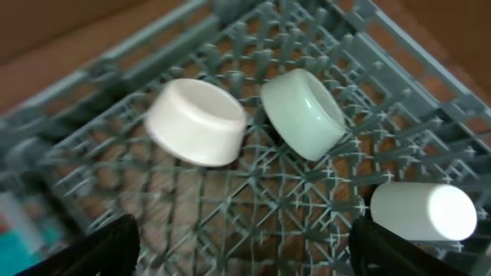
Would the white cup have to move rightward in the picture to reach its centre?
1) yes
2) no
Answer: 2) no
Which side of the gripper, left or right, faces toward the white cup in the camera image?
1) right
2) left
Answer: 1) right
